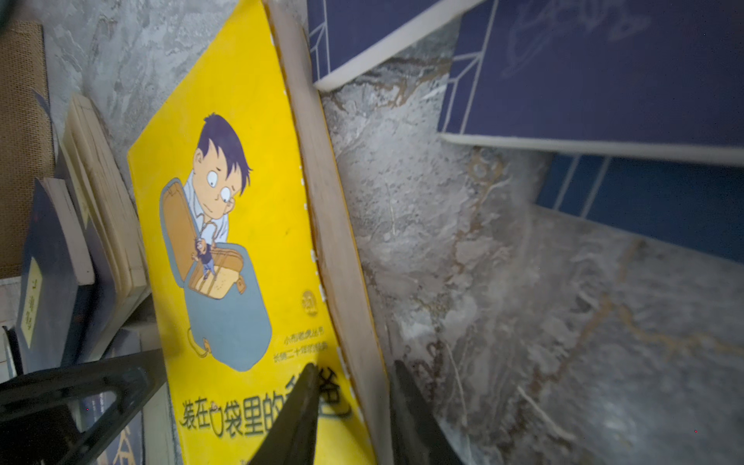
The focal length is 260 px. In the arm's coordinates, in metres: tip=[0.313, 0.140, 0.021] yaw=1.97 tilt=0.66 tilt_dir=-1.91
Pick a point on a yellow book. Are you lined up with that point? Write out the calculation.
Yellow book: pixel (215, 162)
Where the gripper would land if it went straight down: (359, 377)
Error right in the image ≈ -0.071 m
Error up in the image ≈ 0.079 m
Image right, in the arm's axes = (cos(yaw), sin(yaw)) = (cos(1.97), sin(1.97)) = (-0.389, 0.921)
Image up, in the arm's axes = (-sin(yaw), cos(yaw)) = (-0.921, -0.389)
Move = error right × image right + error up × image up = -0.071 × (-0.389, 0.921) + 0.079 × (-0.921, -0.389) = (-0.045, -0.096) m
Goal = tip + move = (0.313, 0.140) + (-0.045, -0.096) = (0.268, 0.044) m
Length of the move = √((-0.045)² + (-0.096)²) = 0.106 m
Lined up (within 0.02 m)? 0.106 ≥ 0.02, so no
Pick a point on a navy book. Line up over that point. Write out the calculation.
Navy book: pixel (608, 78)
Where the gripper would land if it went straight down: (359, 377)
Error right in the image ≈ 0.064 m
Error up in the image ≈ 0.082 m
Image right, in the arm's axes = (cos(yaw), sin(yaw)) = (cos(1.97), sin(1.97)) = (-0.389, 0.921)
Image up, in the arm's axes = (-sin(yaw), cos(yaw)) = (-0.921, -0.389)
Move = error right × image right + error up × image up = 0.064 × (-0.389, 0.921) + 0.082 × (-0.921, -0.389) = (-0.100, 0.027) m
Goal = tip + move = (0.313, 0.140) + (-0.100, 0.027) = (0.213, 0.167) m
Length of the move = √((-0.100)² + 0.027²) = 0.104 m
Lined up before the move (within 0.02 m)? 0.104 ≥ 0.02, so no
